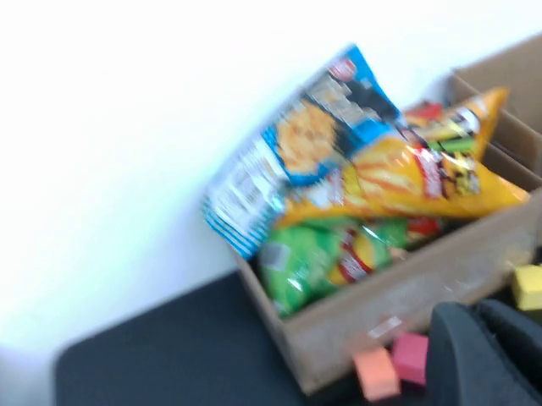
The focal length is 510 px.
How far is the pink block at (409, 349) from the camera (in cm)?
54.3
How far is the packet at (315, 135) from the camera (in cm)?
52.4
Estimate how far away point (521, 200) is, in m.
0.502
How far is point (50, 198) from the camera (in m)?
0.555
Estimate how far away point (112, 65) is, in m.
0.488
